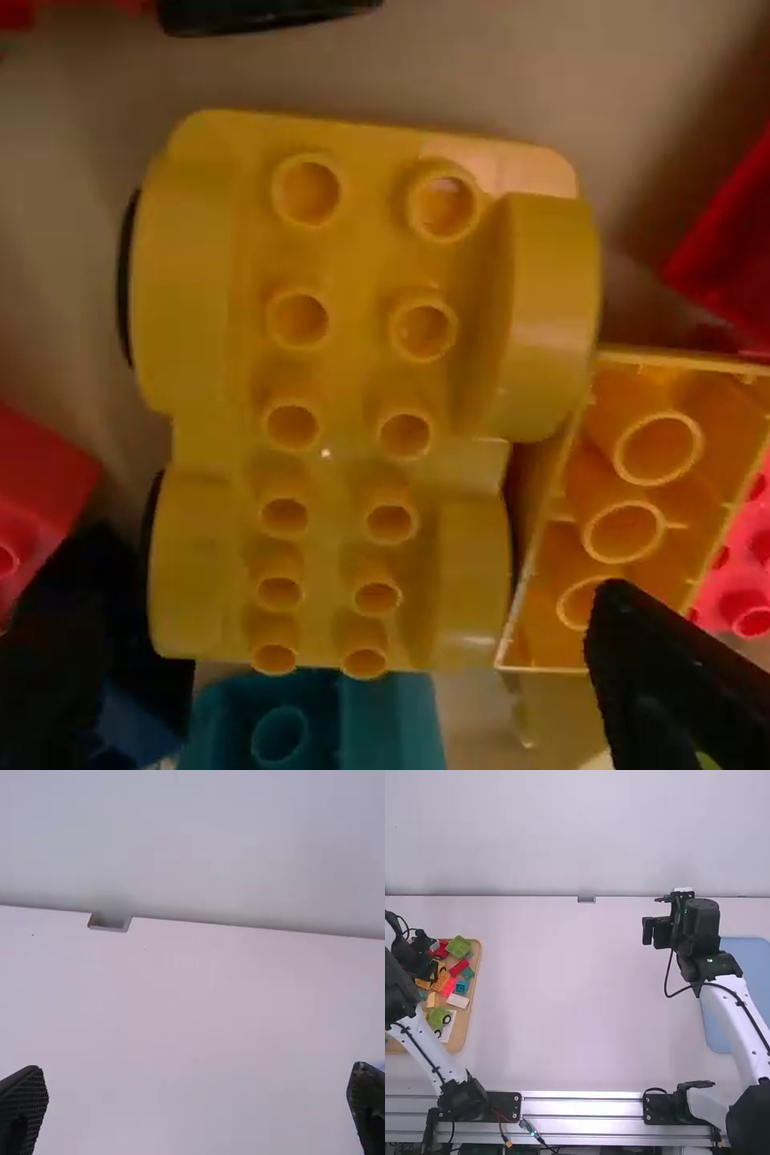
Question: how far sideways is the yellow brick at 637,520 from the tool tip
Use a full sentence.
Answer: Lining my fingers up with the yellow brick at 637,520 takes a sideways move of 5 cm right.

Question: Before grasping, in my camera's picture, do I need to go up or down to point straight at the yellow brick at 637,520? Use a full sentence.
Answer: In the wrist camera image, pointing straight at the yellow brick at 637,520 requires the gripper to move up.

